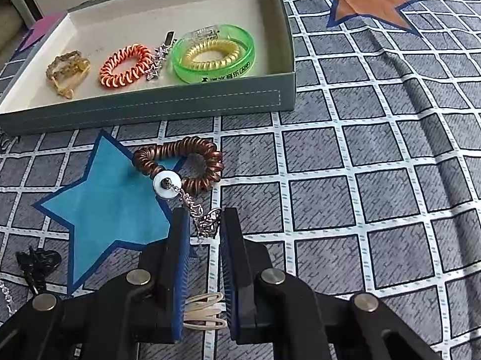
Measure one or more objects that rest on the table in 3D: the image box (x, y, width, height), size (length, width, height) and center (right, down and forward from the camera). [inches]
brown beaded bracelet: [133, 136, 91, 60], [2.2, 1.3, 0.8], [-1.5, -0.4, 7.7] in

